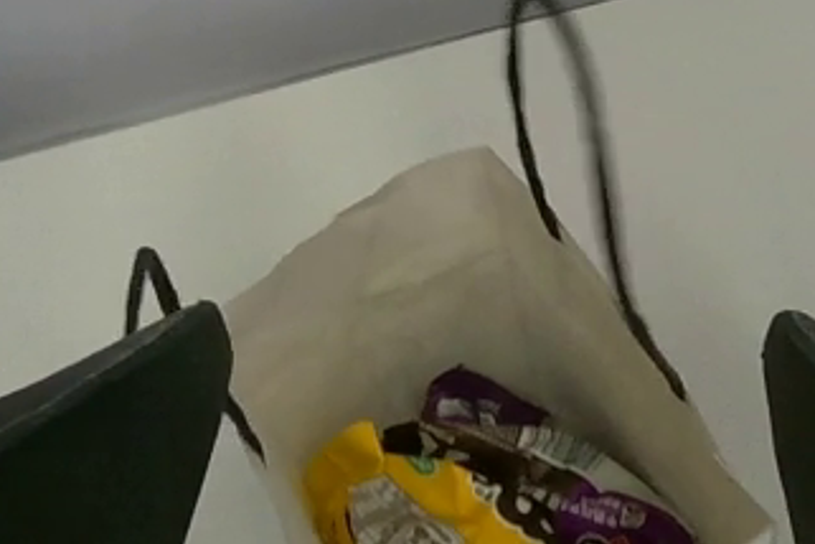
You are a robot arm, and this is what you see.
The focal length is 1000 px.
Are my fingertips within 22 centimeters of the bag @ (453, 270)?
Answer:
yes
